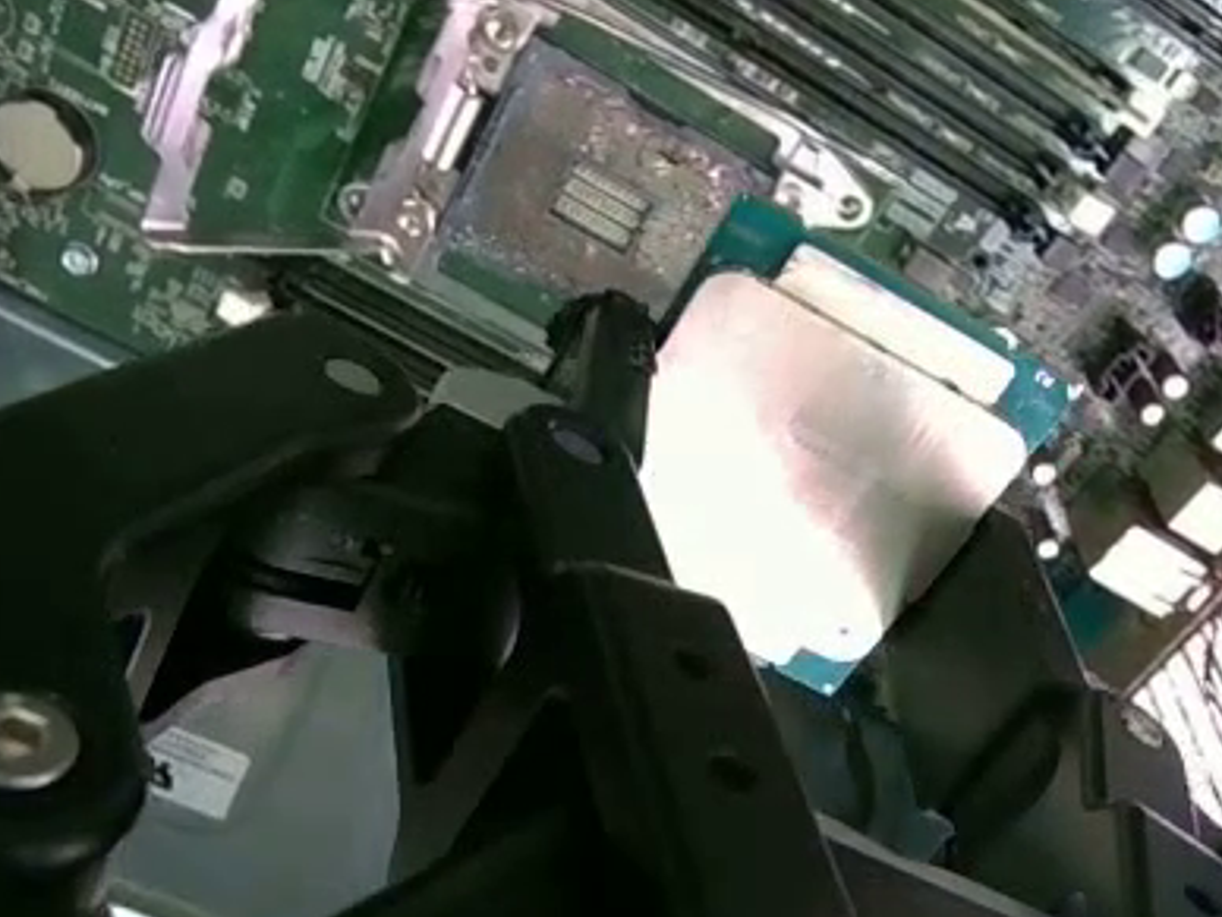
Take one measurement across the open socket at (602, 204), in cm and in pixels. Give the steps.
Actual span ≈ 6.2 cm
Opposite edges: (539, 322), (669, 80)
Span in pixels = √((669 − 539)² + (322 − 80)²) = 275 px
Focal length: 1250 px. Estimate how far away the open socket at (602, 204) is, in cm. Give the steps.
Depth = focal length × actual span / span in pixels = 1250 × 6.2 / 275 = 28.2 cm
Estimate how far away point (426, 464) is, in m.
0.11
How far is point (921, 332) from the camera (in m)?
0.14
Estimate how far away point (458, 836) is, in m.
0.10
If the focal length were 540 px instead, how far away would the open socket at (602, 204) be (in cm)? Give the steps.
Depth = focal length × actual span / span in pixels = 540 × 6.2 / 275 = 12.2 cm
